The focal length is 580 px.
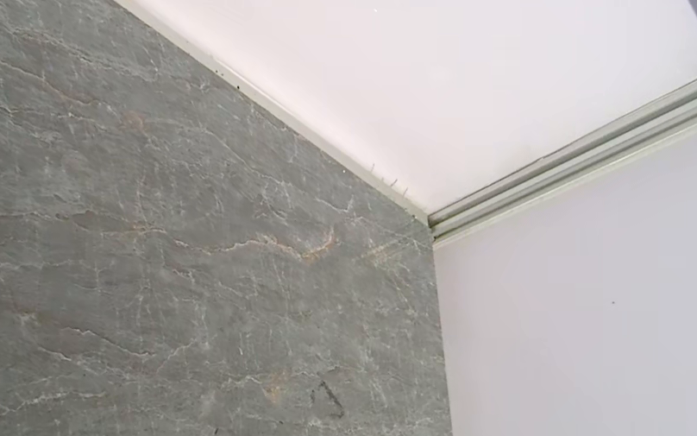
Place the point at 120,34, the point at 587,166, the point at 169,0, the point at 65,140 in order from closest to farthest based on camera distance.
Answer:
the point at 65,140
the point at 120,34
the point at 169,0
the point at 587,166

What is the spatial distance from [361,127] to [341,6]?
16.3 centimetres

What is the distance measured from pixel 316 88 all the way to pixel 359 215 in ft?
0.487

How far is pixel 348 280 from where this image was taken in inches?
26.44

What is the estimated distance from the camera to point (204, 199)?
538 mm

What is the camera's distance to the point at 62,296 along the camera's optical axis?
38.5cm

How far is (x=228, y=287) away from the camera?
516mm

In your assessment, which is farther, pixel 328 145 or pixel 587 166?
pixel 587 166

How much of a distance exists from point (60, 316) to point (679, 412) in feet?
2.001

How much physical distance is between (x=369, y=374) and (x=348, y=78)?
1.025 ft

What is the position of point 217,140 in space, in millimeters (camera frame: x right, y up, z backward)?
(-132, 70, -584)

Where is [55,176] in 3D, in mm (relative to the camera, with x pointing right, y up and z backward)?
(-221, 30, -420)

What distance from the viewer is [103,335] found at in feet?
1.303

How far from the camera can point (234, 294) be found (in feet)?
1.701

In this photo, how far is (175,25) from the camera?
596 millimetres

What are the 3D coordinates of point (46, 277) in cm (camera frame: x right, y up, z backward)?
(-21.3, -3.8, -38.1)

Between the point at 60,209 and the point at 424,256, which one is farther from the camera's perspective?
the point at 424,256

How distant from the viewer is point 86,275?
16.04 inches

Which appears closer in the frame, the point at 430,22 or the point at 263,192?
the point at 263,192

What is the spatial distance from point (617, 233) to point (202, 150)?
1.646ft

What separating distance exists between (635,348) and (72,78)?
24.79 inches

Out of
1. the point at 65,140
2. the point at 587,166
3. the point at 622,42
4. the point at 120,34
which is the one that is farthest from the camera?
the point at 587,166

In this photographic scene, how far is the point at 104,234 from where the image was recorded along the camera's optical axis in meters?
0.434
